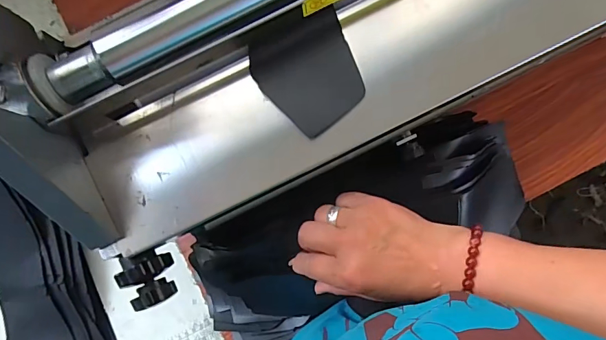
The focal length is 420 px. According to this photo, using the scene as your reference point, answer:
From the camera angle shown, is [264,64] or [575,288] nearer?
[575,288]

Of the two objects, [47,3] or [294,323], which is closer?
[294,323]

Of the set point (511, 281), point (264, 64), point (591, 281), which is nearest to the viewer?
point (591, 281)

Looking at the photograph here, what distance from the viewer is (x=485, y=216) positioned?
0.413 metres

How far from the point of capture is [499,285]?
0.288m

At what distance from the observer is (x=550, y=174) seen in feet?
1.629

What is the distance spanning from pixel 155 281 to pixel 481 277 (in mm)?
260

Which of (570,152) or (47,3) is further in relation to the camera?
(47,3)

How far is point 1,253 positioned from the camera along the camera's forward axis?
19.92 inches

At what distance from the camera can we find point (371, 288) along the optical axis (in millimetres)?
309

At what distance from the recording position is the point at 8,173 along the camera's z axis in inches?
10.95

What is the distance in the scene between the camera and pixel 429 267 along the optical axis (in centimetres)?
31.2

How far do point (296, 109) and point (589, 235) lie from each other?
1.144 m

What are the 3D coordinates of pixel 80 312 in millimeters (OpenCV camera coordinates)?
(-262, 171, 502)

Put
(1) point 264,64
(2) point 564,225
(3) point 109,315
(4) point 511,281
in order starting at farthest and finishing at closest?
(2) point 564,225
(3) point 109,315
(1) point 264,64
(4) point 511,281

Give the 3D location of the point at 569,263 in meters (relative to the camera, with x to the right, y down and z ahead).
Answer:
(0.182, 0.064, 0.273)

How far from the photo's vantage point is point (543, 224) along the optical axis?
1134 mm

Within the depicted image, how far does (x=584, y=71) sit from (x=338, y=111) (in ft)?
1.220

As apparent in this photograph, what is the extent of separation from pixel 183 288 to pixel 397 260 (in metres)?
0.306

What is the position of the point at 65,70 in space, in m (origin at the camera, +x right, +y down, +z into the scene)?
(-0.163, -0.067, 0.308)

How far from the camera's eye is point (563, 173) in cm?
49.4

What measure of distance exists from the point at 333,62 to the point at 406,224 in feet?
0.450

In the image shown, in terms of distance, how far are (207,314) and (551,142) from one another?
1.538ft
